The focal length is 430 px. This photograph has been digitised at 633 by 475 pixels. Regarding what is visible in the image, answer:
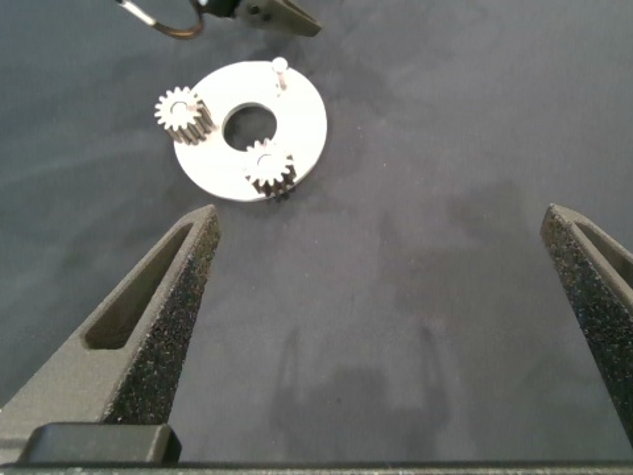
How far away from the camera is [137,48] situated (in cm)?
43.7

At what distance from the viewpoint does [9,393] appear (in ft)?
1.15

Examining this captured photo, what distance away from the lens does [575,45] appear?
0.39 meters

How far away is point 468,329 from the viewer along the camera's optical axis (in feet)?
1.08

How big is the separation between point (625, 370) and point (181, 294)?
9.5 centimetres

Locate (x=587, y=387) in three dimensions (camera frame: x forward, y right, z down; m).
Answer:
(0.308, 0.203, 0.112)

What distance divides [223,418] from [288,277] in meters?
0.12

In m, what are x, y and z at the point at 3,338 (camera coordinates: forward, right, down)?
(0.366, -0.258, 0.083)

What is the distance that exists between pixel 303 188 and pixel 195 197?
0.10 m

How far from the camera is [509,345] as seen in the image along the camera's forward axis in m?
0.32

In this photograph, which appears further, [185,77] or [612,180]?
[185,77]

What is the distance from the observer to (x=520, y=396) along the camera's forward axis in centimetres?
31.1

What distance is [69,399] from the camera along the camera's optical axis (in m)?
0.07

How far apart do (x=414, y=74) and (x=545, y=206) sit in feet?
0.56

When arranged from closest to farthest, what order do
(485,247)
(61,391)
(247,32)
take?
(61,391) → (485,247) → (247,32)

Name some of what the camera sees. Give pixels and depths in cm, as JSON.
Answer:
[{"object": "disc", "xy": [302, 126], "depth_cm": 38.8}]

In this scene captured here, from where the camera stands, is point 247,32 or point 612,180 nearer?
point 612,180

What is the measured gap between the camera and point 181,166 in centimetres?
39.4
